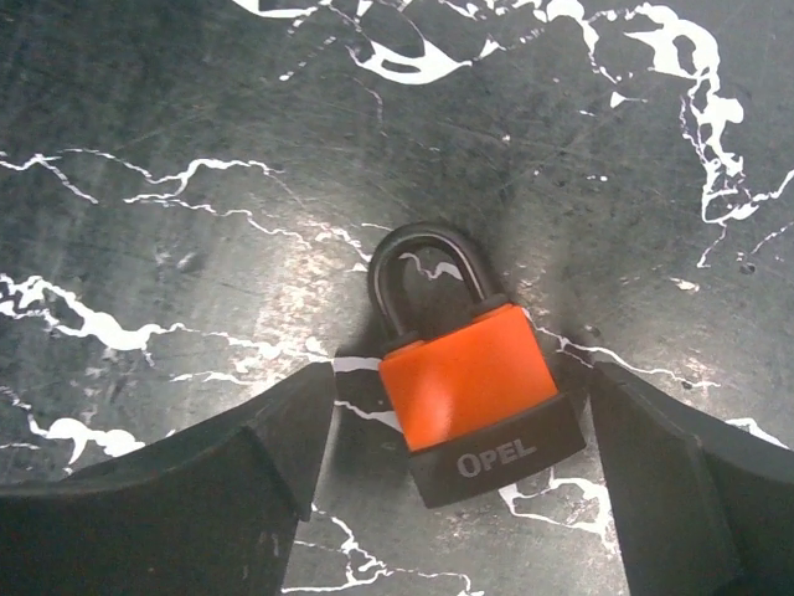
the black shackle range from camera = 152 millimeters
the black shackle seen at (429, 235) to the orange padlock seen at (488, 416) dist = 53 millimeters
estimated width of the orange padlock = 42 millimeters
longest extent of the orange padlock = 74 millimeters
